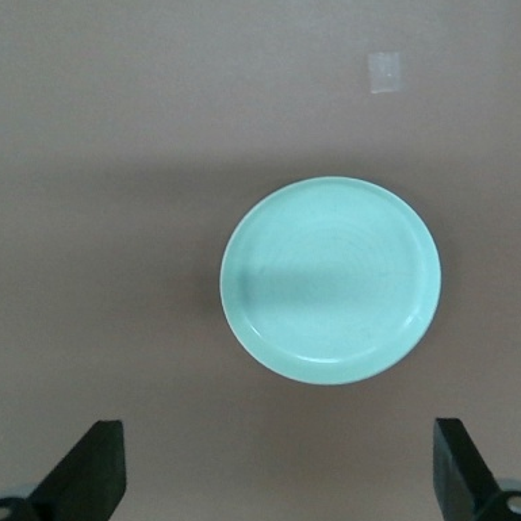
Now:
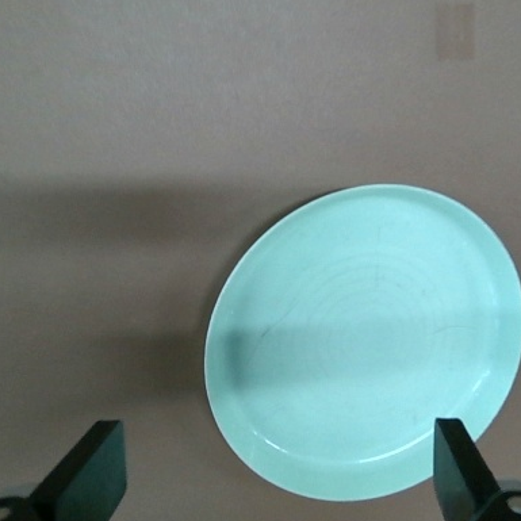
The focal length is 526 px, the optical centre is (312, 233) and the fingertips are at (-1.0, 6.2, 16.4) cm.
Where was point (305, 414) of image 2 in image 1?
[292, 326]
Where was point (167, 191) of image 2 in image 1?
[190, 176]
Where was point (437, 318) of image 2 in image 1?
[381, 266]
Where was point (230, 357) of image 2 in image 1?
[240, 284]
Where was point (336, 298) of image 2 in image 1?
[308, 250]
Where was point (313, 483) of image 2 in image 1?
[300, 372]
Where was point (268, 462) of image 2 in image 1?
[269, 356]
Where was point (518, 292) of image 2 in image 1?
[437, 251]
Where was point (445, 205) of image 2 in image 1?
[380, 191]
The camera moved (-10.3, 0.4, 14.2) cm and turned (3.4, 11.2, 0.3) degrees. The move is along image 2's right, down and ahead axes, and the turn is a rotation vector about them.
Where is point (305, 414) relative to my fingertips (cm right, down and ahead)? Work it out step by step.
Match in image 1: (292, 326)
Lens distortion: small
Corrected for the turn = (292, 326) rotated by (-3.4, -11.2, -0.3) degrees = (187, 362)
Parallax in x = 187 − 305 = -118 px
Pixels from centre = 187 − 312 = -125 px
Depth = (focal length × move right − pixels from centre × move ahead) / parallax = (526 × (-10.3) − (-125) × 14.2) / (-118) = (-5417.8 − (-1775)) / (-118) = -3642.8 / (-118) = 30.9 cm
Right of the camera = (x − centre x) × depth / focal length = (305 − 312) × 30.9 / 526 = -0.4 cm
Down from the camera = (y − centre y) × depth / focal length = (414 − 233) × 30.9 / 526 = 10.6 cm
From the fingertips = (right, down, depth) − fingertips = (-0.4, 10.6, 30.9) − (-1.0, 6.2, 16.4) = (0.6, 4.4, 14.5) cm
Between the fingers? no
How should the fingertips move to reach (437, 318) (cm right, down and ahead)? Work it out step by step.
Match in image 1: (381, 266)
Lens distortion: small
Corrected for the turn = (381, 266) rotated by (-3.4, -11.2, -0.3) degrees = (278, 297)
Parallax in x = 278 − 437 = -159 px
Pixels from centre = 278 − 312 = -34 px
Depth = (focal length × move right − pixels from centre × move ahead) / parallax = (526 × (-10.3) − (-34) × 14.2) / (-159) = (-5417.8 − (-482.8)) / (-159) = -4935 / (-159) = 31.0 cm
Right of the camera = (x − centre x) × depth / focal length = (437 − 312) × 31.0 / 526 = 7.4 cm
Down from the camera = (y − centre y) × depth / focal length = (318 − 233) × 31.0 / 526 = 5.0 cm
From the fingertips = (right, down, depth) − fingertips = (7.4, 5.0, 31.0) − (-1.0, 6.2, 16.4) = (8.4, -1.2, 14.6) cm
Between the fingers? no
